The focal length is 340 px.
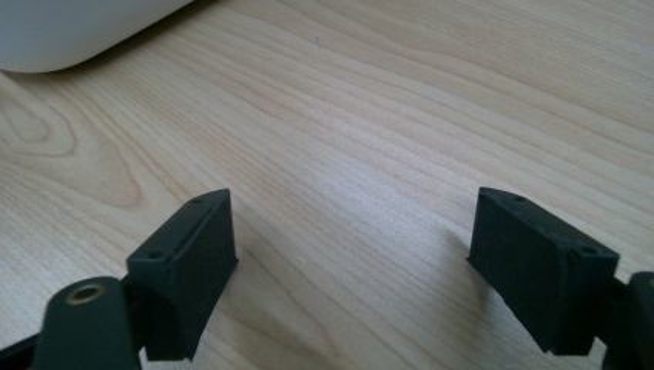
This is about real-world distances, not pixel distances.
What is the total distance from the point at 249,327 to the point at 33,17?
0.126 meters

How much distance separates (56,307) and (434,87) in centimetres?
14.0

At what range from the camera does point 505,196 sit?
0.273 feet

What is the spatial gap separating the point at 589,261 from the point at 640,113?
121 millimetres

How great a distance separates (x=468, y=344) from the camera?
0.094m

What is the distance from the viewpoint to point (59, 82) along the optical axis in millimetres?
142

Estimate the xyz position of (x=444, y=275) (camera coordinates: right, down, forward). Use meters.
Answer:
(0.037, 0.028, 0.104)

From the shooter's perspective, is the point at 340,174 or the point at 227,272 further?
the point at 340,174

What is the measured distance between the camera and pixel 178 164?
0.401ft

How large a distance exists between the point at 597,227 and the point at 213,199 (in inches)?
4.84

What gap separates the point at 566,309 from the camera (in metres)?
0.061

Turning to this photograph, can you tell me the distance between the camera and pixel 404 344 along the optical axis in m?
0.094

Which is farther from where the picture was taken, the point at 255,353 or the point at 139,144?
the point at 139,144

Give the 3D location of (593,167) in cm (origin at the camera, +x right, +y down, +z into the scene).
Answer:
(9.9, -0.6, 12.3)

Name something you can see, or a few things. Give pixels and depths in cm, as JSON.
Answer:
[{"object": "tabletop", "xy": [432, 99], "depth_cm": 13.9}, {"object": "white tub", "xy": [73, 26], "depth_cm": 12.1}]

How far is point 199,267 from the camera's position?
0.225ft

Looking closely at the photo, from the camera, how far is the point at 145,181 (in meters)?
0.119

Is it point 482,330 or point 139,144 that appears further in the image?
point 139,144
